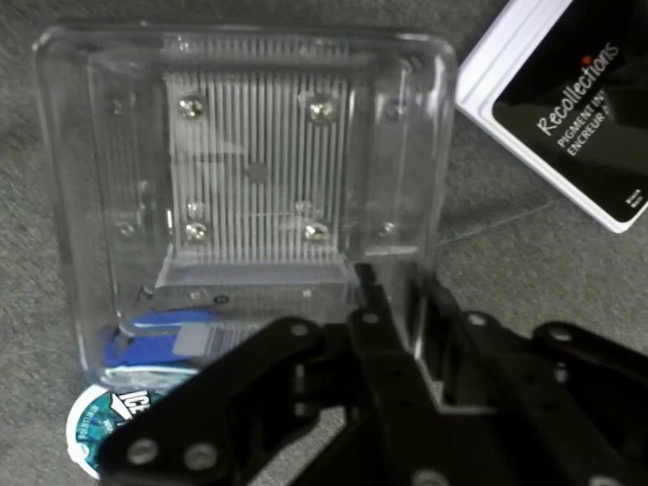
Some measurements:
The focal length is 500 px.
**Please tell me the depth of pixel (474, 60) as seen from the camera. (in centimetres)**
22.6 cm

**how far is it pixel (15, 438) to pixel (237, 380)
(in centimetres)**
23.4 cm

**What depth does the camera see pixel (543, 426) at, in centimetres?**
8.3 cm

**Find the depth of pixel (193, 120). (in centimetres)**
18.8 cm

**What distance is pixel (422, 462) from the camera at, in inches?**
2.8 in

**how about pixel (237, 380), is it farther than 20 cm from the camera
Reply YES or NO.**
NO

